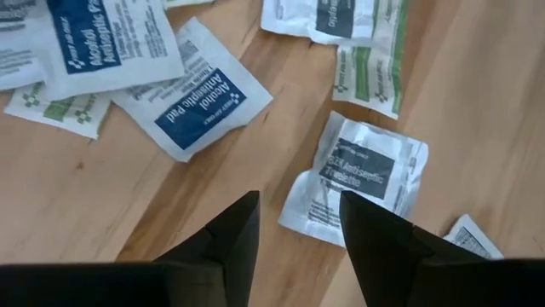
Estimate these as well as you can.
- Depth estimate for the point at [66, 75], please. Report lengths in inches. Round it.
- Roughly 4 in
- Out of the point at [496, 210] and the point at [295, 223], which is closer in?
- The point at [295, 223]
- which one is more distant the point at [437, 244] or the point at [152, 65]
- The point at [152, 65]
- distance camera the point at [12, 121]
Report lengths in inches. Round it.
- Roughly 4 in
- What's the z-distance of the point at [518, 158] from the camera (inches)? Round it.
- Roughly 6 in
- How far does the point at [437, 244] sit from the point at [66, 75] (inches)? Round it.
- Roughly 5 in
